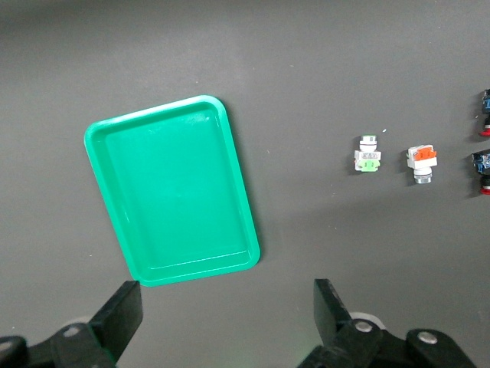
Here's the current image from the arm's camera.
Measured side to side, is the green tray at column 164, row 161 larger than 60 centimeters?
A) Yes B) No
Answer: B
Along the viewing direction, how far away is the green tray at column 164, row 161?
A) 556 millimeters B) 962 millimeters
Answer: A
